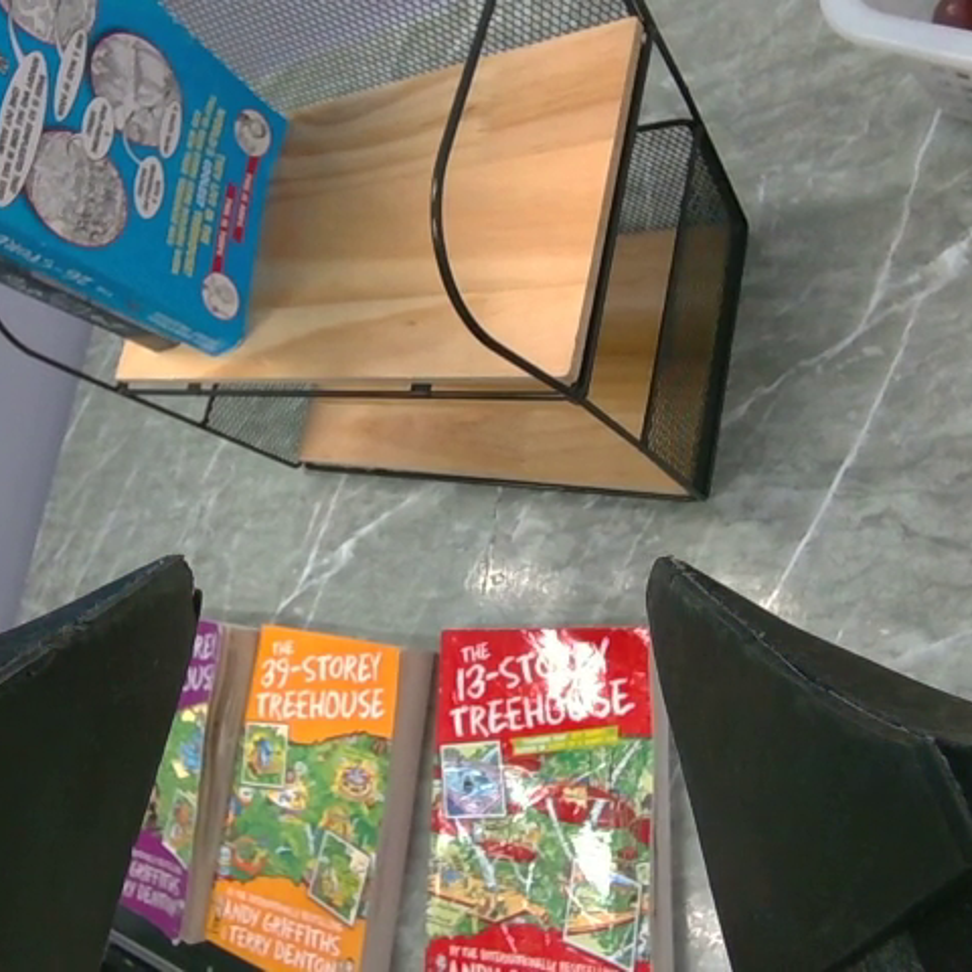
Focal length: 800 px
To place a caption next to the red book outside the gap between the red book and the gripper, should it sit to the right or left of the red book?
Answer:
right
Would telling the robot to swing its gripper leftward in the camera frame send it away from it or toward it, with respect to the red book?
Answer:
away from it
